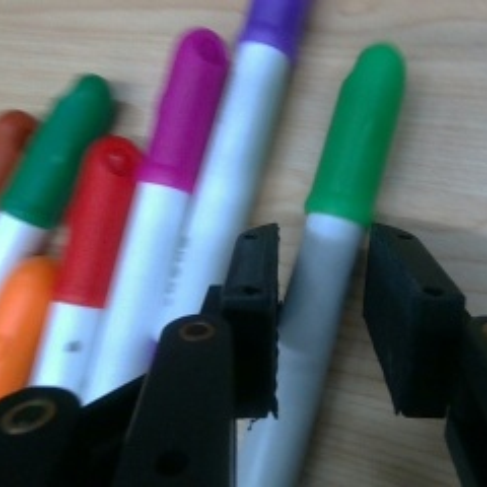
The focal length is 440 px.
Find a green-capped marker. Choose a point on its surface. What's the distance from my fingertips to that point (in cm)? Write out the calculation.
Where the fingertips would meet: at (314, 268), depth: about 11.2 cm
Green-capped marker: at (33, 199), depth: about 12.4 cm
Ahead = object depth - fingertip depth = 12.4 - 11.2 = 1.2 cm
Right of the fingertips: about -7.8 cm
Down from the fingertips: about -1.9 cm
Straight-line distance = sqrt(ahead^2 + right^2 + down^2) = sqrt(1.2^2 + (-7.8)^2 + (-1.9)^2) = 8.1 cm
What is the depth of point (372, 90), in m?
0.11
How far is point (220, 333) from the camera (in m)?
0.07
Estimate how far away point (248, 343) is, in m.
0.07
